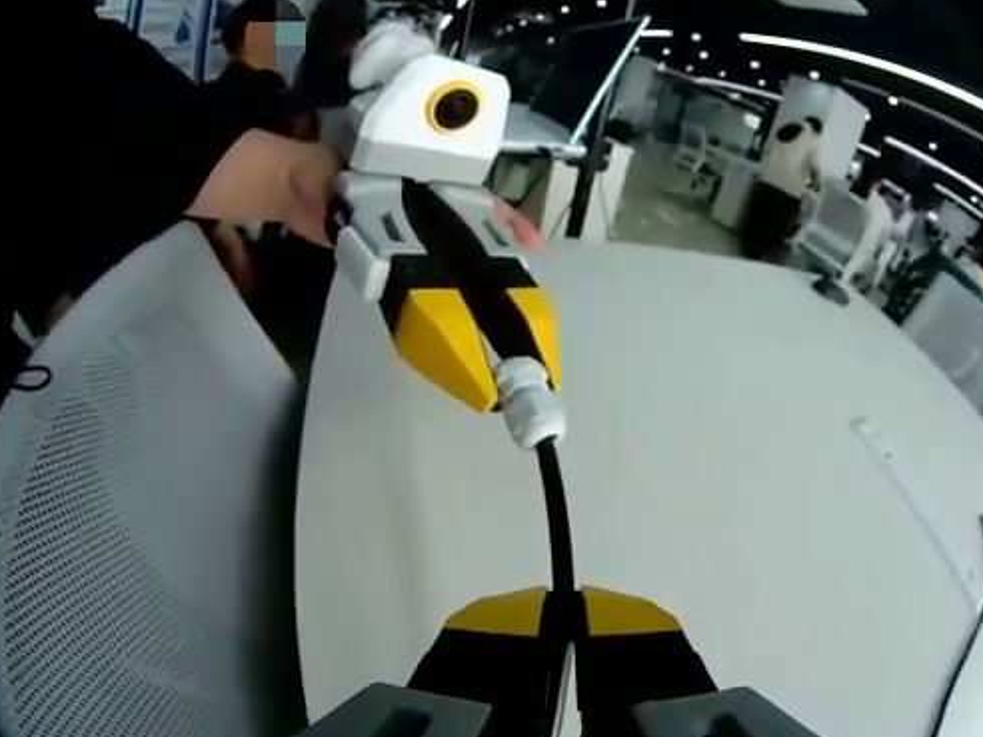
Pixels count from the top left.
Set the gripper width for the gland at 530,406: how wide is it in inches?
Around 0.8 inches across.
From the camera, how far is the gland at 530,406 in inches?
It's roughly 5.5 inches from the lens.
